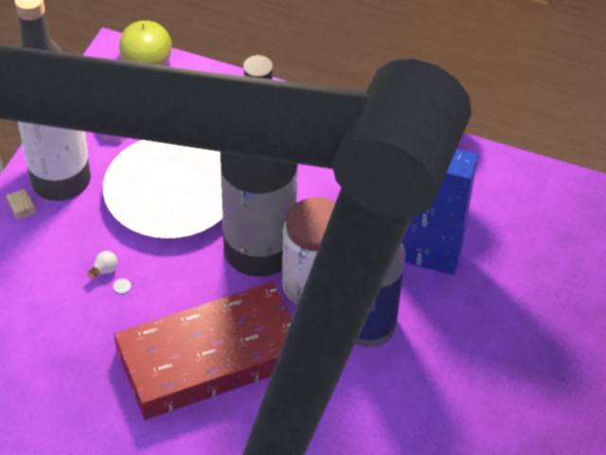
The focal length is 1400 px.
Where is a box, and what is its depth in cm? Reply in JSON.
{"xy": [204, 350], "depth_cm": 156.9}
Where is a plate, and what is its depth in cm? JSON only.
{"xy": [165, 189], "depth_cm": 175.6}
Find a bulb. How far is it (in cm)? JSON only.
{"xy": [103, 264], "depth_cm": 165.9}
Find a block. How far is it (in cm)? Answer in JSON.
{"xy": [21, 204], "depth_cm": 172.0}
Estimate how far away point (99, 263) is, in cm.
165.9
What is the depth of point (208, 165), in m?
1.773
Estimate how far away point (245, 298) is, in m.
1.614
